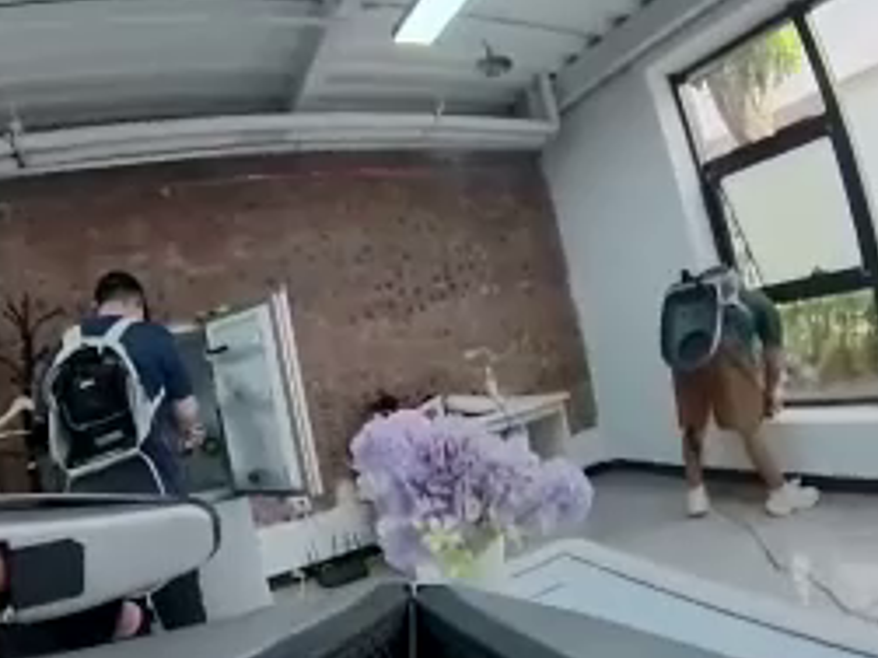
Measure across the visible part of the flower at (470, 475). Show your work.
True size: about 9.8 cm
Endpoints: (450, 415), (496, 551)
Size in the image = sqrt((496 - 450)^2 + (551 - 415)^2) = 144 px
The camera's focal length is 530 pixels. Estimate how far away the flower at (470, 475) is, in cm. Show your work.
Depth = focal length * true size / size in the image = 530 * 9.8 / 144 = 36.1 cm
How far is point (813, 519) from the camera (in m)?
2.110
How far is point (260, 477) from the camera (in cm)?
213.6
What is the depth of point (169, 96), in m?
2.784
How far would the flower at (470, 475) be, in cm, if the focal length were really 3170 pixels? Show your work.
Depth = focal length * true size / size in the image = 3170 * 9.8 / 144 = 215.7 cm
